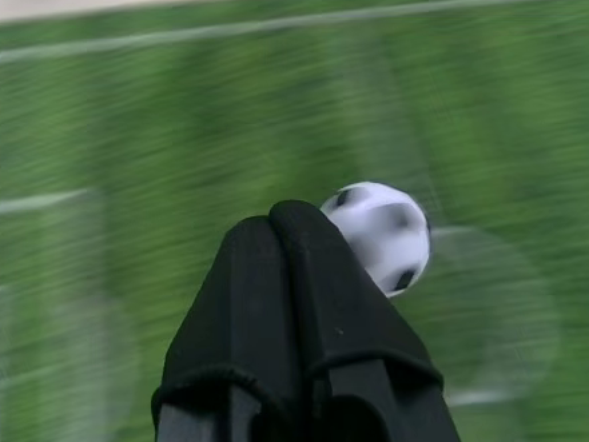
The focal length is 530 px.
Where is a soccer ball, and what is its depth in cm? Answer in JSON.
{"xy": [383, 225], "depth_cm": 9.5}
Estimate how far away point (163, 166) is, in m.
0.138
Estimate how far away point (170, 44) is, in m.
0.159
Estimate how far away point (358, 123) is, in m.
0.144
